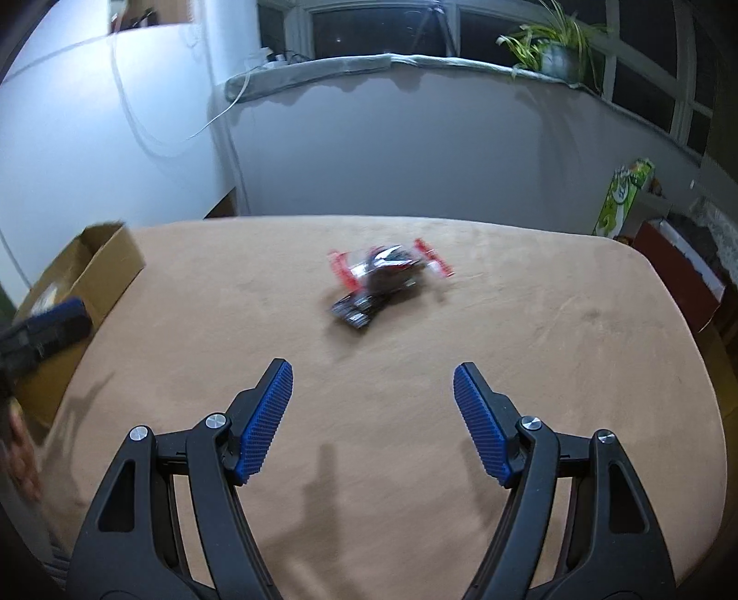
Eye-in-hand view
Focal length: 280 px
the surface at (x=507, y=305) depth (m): 0.216
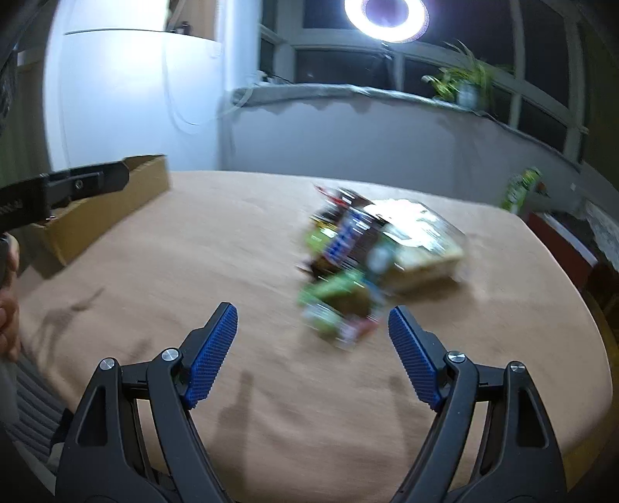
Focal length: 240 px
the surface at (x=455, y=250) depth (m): 0.191
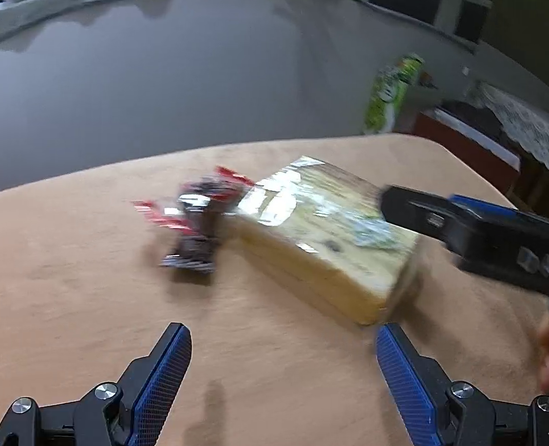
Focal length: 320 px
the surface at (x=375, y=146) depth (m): 0.367
